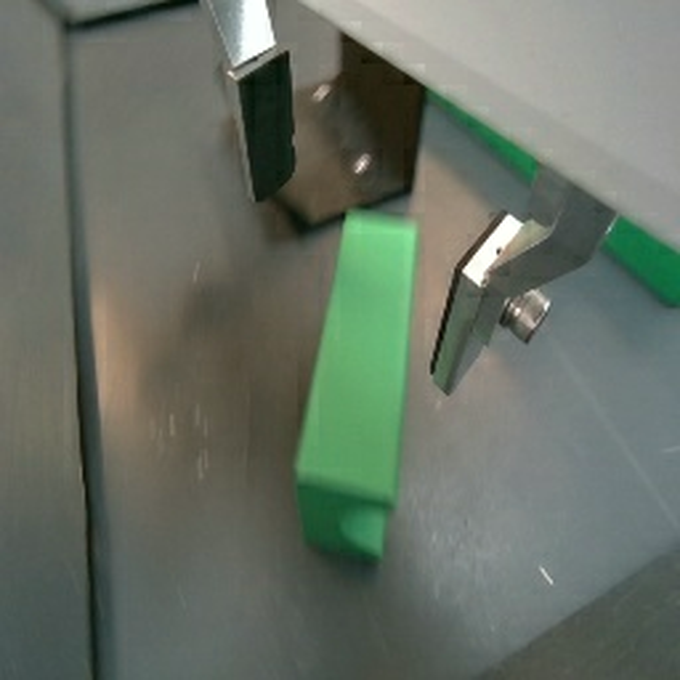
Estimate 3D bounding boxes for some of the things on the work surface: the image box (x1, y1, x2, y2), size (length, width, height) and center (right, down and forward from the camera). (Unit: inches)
- green rectangular block: [295, 212, 417, 558]; [4.0, 1.4, 2.3]; [0.4, 0.6, 7.5] in

